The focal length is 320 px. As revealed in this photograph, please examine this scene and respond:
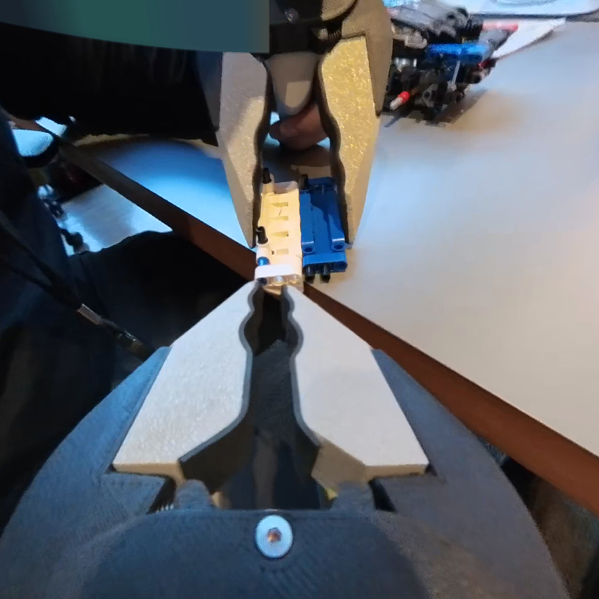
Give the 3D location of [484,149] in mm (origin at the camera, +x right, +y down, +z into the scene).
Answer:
(134, -108, 256)

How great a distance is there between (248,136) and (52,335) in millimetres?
170

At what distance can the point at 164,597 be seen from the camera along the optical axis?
3.9cm

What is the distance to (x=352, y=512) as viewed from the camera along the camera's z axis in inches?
2.16

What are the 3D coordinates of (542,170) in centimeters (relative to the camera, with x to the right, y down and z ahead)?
(15.6, -8.2, 22.9)

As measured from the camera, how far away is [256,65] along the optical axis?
17.5 cm

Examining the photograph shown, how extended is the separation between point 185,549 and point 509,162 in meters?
0.285

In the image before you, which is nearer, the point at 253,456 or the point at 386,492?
the point at 386,492

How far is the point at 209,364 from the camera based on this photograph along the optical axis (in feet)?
0.283

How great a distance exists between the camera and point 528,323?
146 millimetres

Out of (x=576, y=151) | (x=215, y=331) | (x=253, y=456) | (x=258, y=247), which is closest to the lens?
(x=215, y=331)

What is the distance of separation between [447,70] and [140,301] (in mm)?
324

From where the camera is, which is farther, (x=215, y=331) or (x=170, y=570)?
(x=215, y=331)

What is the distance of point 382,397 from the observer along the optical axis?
0.080 metres

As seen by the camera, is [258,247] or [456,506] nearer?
[456,506]

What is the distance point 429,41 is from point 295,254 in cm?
23.5

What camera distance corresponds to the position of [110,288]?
31.2 cm

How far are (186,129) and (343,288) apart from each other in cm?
25.5

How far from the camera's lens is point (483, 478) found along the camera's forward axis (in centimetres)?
6.4

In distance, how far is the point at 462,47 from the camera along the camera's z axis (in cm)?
26.4

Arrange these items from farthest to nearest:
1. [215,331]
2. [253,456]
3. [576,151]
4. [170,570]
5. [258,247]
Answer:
[576,151] > [253,456] > [258,247] > [215,331] > [170,570]

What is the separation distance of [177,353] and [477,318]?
129 mm

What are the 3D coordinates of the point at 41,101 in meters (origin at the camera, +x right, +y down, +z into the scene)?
(-0.256, -0.194, 0.303)
